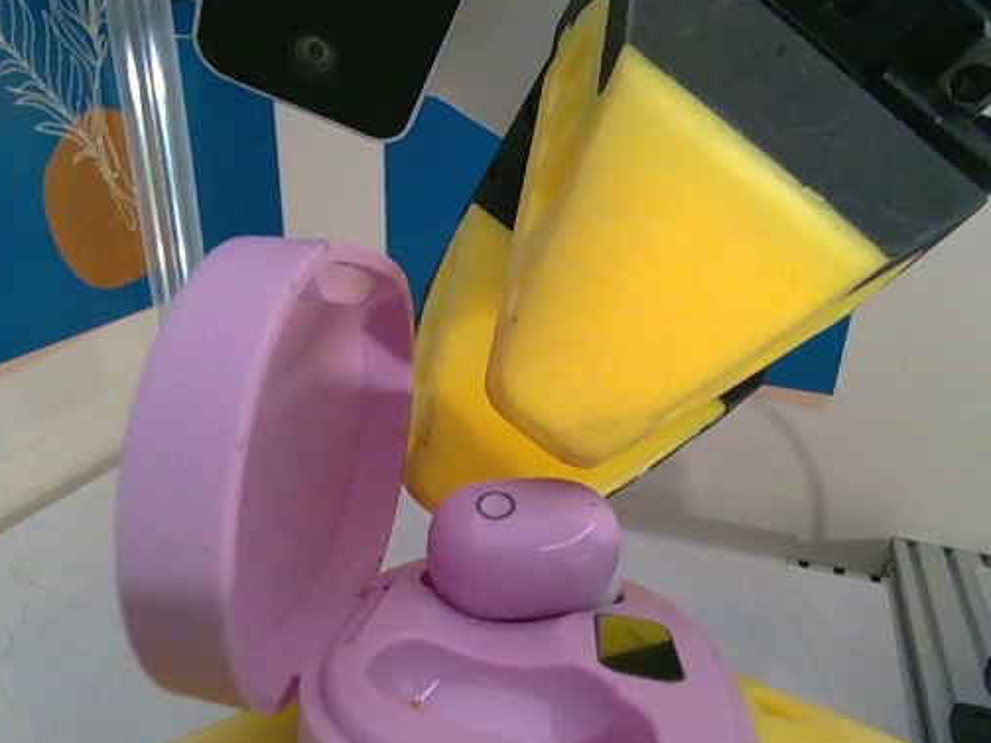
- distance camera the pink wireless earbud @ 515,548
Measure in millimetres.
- 73 millimetres
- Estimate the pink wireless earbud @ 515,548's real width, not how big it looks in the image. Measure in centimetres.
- 1.9 centimetres
